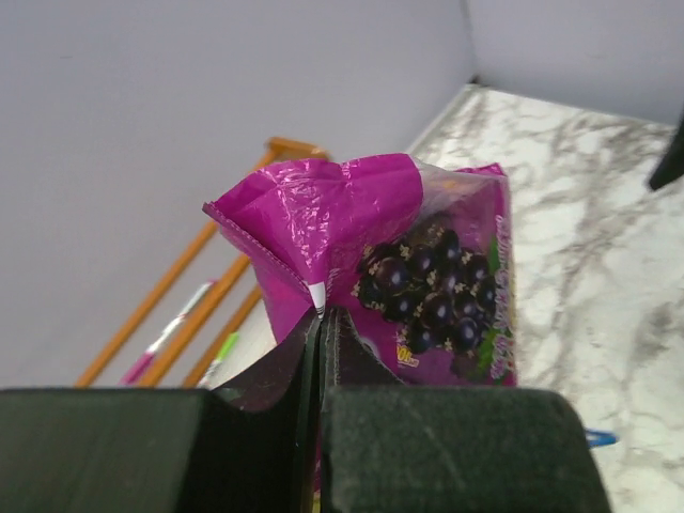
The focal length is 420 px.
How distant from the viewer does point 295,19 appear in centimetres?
60.5

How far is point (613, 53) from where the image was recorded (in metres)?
0.701

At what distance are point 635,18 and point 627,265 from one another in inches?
15.17

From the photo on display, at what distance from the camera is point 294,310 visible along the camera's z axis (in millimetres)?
145

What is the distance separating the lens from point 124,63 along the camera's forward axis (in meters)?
0.487

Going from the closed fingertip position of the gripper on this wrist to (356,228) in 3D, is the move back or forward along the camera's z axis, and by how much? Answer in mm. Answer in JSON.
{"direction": "back", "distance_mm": 18}

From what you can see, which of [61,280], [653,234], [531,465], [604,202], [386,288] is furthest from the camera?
[604,202]

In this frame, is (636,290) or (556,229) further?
(556,229)

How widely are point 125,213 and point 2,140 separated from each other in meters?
0.152

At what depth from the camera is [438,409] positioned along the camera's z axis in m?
0.032

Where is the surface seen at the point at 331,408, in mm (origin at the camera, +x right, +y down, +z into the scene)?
(-1, 11, 33)

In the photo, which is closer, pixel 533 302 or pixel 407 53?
pixel 533 302

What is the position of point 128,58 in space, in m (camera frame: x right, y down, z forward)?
(-0.256, -0.240, 0.488)

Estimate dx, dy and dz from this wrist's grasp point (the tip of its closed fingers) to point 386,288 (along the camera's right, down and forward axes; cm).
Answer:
(2.3, -0.9, 1.2)

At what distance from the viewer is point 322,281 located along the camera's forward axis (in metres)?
0.128

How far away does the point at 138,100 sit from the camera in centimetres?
51.4

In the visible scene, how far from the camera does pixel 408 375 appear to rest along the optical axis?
0.159 m

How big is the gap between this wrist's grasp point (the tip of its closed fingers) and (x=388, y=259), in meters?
0.033

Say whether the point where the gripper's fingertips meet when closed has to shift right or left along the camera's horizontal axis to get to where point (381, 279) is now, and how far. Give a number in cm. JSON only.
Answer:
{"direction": "right", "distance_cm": 2.1}

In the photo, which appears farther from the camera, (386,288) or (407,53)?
(407,53)

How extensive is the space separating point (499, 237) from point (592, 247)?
531 millimetres

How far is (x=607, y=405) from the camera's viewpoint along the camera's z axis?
512mm

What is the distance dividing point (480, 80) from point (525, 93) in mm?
112

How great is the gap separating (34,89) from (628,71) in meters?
0.867

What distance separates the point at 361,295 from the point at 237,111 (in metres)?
0.531

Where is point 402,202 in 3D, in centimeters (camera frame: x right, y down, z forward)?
(1.9, -2.0, 14.2)

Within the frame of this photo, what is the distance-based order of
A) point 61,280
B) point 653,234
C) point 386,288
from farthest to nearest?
1. point 653,234
2. point 61,280
3. point 386,288
